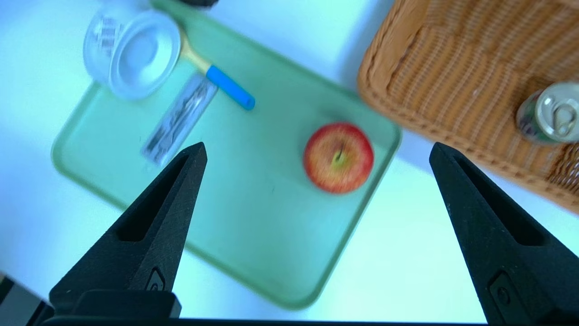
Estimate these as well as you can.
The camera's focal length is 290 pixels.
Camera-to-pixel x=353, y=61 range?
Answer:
It's roughly 38.2 centimetres from the lens.
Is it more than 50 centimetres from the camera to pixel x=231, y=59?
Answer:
nope
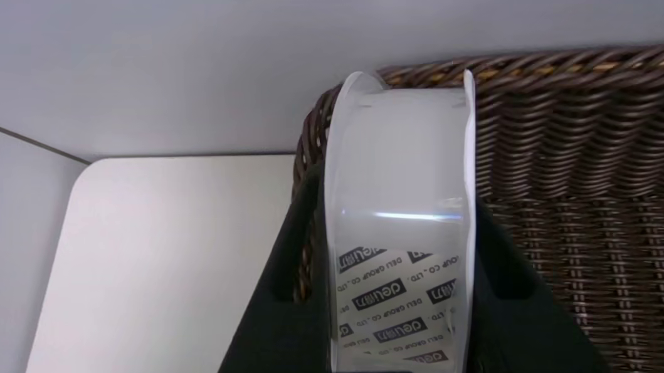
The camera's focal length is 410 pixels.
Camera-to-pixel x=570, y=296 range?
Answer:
It's roughly 20.4 centimetres from the lens.
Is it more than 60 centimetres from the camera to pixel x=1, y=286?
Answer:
nope
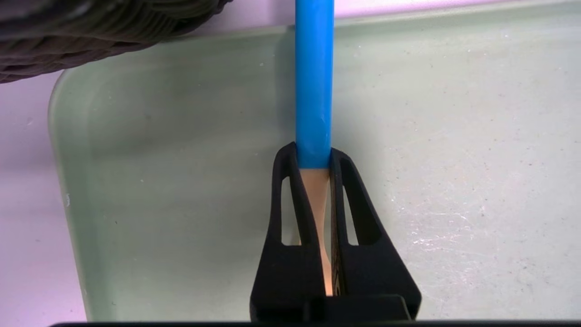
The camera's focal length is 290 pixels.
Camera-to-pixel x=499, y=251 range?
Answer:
It's roughly 13.7 centimetres from the lens.
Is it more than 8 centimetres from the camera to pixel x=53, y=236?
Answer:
yep
